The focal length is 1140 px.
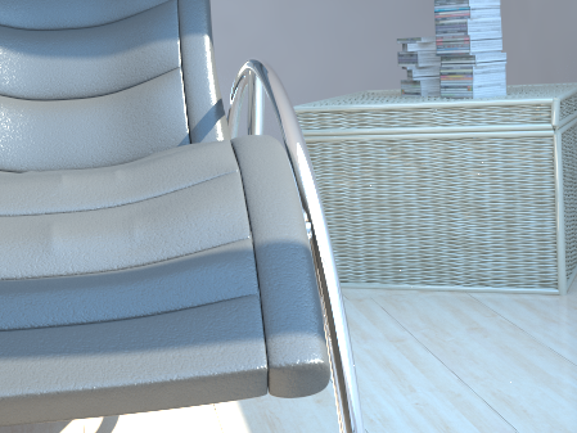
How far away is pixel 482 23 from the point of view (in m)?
3.15

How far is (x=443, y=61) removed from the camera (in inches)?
127

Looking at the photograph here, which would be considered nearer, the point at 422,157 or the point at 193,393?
the point at 193,393

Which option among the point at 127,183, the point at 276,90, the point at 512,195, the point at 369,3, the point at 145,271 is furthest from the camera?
the point at 369,3

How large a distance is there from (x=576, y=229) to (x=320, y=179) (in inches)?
29.7

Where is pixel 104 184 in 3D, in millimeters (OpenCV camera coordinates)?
(-270, -47, 1665)

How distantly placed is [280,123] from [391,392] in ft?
2.25

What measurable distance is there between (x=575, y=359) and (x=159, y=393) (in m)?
1.39

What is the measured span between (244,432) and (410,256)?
1.16 metres

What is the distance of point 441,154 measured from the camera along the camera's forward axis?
121 inches

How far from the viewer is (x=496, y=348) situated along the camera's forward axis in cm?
254

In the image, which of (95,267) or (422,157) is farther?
(422,157)

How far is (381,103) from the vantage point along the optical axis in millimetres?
3183

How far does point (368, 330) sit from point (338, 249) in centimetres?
50

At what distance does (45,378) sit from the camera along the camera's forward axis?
1258mm

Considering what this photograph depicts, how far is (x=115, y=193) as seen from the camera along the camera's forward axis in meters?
1.64

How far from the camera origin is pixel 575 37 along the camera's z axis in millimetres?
4230

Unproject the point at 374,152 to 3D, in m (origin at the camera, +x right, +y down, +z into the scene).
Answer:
(0.23, -0.18, 3.13)

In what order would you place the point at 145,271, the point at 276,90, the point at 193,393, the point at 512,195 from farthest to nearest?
1. the point at 512,195
2. the point at 276,90
3. the point at 145,271
4. the point at 193,393

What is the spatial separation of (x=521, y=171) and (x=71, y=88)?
47.2 inches

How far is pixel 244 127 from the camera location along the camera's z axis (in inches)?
208

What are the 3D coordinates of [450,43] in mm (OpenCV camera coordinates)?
(452, -485, 3180)

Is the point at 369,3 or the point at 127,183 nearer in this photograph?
the point at 127,183
